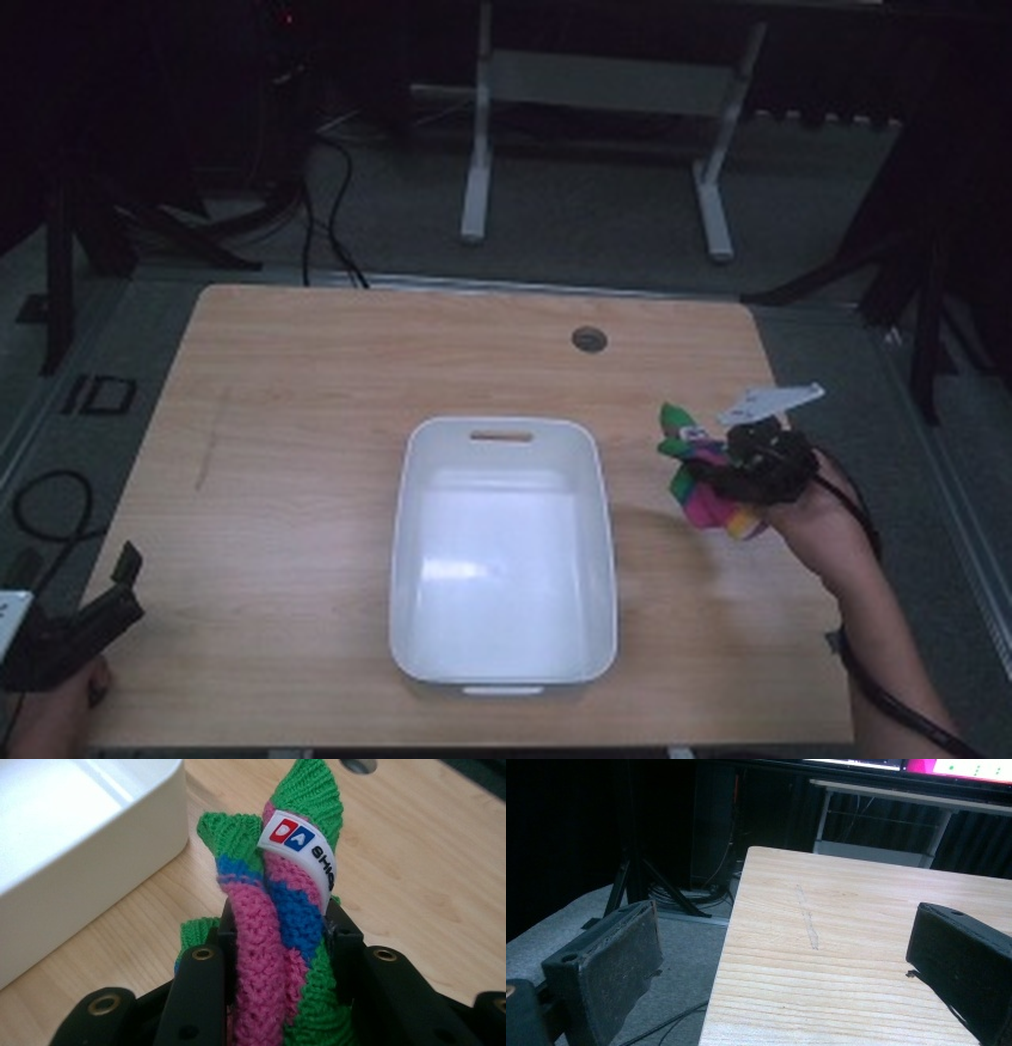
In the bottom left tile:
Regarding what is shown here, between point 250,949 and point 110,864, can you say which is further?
point 110,864

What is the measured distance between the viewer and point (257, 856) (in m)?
0.090

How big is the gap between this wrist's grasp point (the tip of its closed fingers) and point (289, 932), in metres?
0.035

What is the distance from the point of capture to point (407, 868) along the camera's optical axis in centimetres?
26.0

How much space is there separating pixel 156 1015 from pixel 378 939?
21.2 centimetres

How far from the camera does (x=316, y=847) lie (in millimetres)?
85

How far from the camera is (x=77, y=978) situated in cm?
18.7

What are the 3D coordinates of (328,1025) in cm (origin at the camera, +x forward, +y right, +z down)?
(6.9, 2.0, 3.3)

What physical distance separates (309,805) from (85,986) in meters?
0.195

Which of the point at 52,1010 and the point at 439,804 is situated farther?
the point at 439,804

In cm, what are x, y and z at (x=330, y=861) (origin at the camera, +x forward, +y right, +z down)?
(8.7, 2.6, -1.4)

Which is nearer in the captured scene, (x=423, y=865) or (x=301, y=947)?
(x=301, y=947)

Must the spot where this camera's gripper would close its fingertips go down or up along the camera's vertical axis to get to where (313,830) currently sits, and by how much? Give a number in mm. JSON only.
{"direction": "up", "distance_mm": 30}

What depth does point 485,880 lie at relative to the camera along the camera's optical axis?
267 millimetres

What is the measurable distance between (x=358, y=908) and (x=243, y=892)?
0.611 ft

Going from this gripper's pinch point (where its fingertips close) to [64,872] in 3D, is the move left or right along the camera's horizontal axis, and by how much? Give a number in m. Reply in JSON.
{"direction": "left", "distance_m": 0.107}

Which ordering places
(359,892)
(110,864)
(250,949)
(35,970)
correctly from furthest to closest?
(359,892), (35,970), (110,864), (250,949)

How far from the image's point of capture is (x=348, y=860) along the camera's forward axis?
25.5 cm

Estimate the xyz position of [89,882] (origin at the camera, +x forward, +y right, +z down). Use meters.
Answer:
(0.160, -0.100, -0.012)

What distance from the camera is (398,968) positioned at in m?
0.064

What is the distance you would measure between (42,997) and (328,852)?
213mm

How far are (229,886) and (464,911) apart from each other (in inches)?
10.66

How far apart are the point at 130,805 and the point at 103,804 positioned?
13.7 centimetres

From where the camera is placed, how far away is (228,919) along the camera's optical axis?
3.20 inches

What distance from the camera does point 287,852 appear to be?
84mm

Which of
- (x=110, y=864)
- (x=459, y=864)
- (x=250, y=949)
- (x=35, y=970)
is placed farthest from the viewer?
(x=459, y=864)

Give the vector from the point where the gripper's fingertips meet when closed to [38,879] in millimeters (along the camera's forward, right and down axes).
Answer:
(13, -113, -18)
